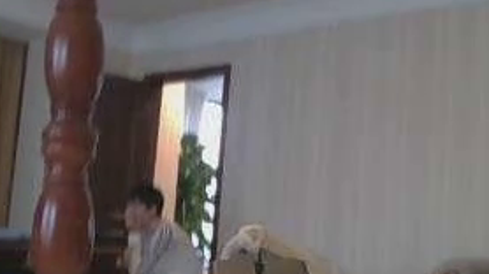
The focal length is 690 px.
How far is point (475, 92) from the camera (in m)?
3.718
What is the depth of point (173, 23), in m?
5.539
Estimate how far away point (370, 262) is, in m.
3.972
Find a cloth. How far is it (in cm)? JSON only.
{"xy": [162, 257], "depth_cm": 379.6}
